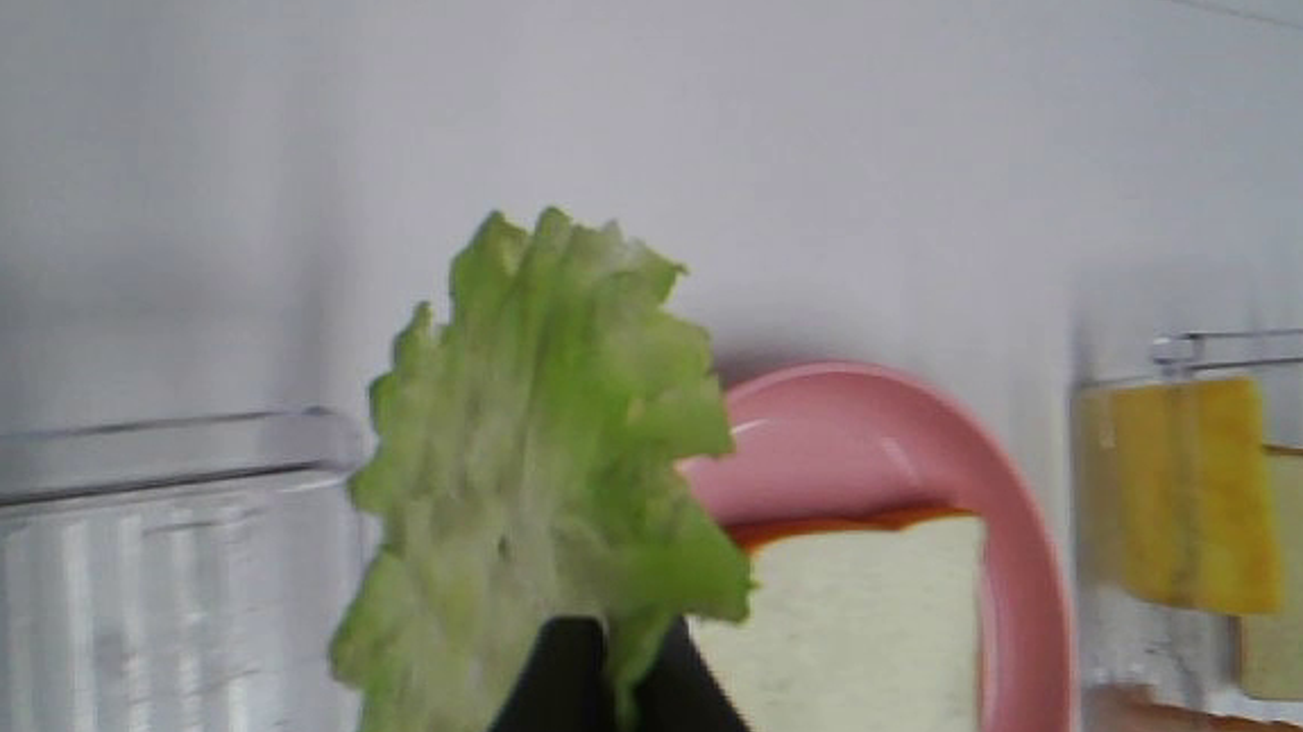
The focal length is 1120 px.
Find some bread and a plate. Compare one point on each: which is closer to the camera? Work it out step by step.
Bread: pixel (1286, 647), depth ≈ 47.0 cm
Plate: pixel (848, 440), depth ≈ 36.4 cm
Depths: 36.4 < 47.0
Closer to the camera: plate
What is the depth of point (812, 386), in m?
0.340
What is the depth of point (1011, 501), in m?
0.375
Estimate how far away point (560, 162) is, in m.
0.323
